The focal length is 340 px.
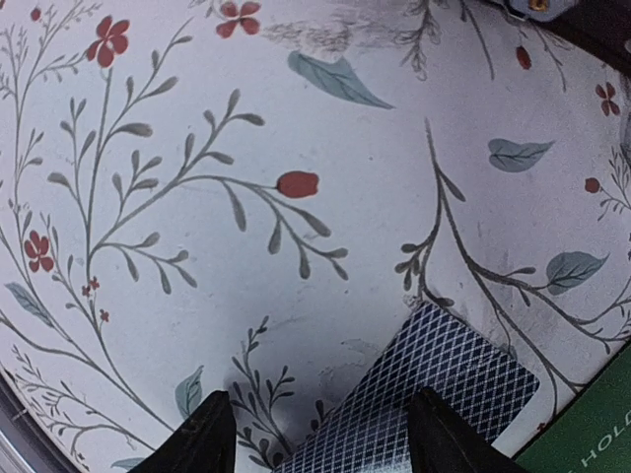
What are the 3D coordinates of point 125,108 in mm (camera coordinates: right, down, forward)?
(-59, -38, 87)

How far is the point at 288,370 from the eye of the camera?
0.09 metres

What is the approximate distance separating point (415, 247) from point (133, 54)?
0.10 m

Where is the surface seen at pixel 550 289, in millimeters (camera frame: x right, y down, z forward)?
(77, 18, 92)

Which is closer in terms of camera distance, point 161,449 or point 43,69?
point 161,449

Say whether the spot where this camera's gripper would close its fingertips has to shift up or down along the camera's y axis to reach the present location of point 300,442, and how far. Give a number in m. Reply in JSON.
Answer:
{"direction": "down", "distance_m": 0.017}

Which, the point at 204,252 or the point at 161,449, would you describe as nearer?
the point at 161,449

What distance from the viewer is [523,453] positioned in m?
0.10

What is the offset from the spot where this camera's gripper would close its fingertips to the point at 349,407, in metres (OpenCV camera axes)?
(0.009, 0.001, 0.001)

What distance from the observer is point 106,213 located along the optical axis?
0.295 feet

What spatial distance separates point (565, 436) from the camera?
3.79 inches

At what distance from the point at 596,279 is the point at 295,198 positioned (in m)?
0.11

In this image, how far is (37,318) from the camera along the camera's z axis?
94mm

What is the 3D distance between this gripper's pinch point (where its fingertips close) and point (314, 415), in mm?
6

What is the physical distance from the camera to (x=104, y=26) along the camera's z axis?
8.3 cm

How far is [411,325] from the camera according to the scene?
0.09m

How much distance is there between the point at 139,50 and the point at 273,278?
83 mm

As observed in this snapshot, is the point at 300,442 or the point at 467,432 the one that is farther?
the point at 300,442

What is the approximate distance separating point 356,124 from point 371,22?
3.3 cm

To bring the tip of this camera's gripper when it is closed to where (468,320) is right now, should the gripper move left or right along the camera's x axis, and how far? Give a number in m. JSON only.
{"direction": "right", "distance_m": 0.045}

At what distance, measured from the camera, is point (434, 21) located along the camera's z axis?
8.4 cm

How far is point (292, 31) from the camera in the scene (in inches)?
3.33

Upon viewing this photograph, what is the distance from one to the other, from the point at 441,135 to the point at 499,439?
11.2 centimetres

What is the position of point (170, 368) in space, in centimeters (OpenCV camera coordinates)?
(-4.7, 4.3, 9.5)

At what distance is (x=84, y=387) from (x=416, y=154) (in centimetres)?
14.0
